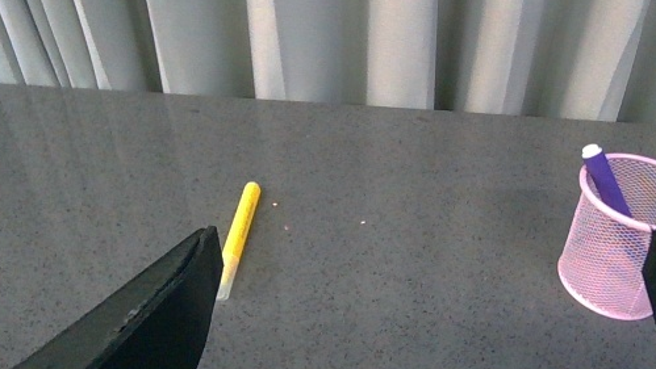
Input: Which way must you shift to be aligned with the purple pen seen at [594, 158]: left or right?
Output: right
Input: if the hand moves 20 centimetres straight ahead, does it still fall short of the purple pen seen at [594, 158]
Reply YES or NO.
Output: YES
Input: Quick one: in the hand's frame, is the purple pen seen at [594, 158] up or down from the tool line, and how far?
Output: down 13.3 centimetres
